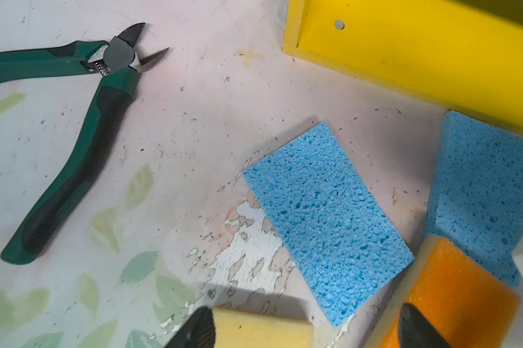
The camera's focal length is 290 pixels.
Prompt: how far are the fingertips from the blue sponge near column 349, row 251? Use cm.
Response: 12.1

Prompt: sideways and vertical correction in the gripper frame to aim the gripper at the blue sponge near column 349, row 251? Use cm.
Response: right by 3.6, then down by 6.7

